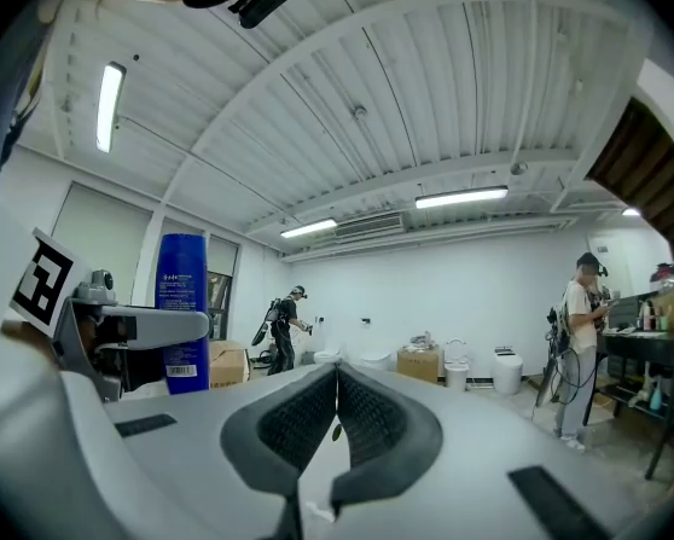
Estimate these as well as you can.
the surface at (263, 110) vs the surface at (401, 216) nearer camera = surface at (263, 110)
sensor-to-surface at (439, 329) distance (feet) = 9
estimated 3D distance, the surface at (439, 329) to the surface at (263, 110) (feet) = 12
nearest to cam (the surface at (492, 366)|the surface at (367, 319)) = surface at (492, 366)
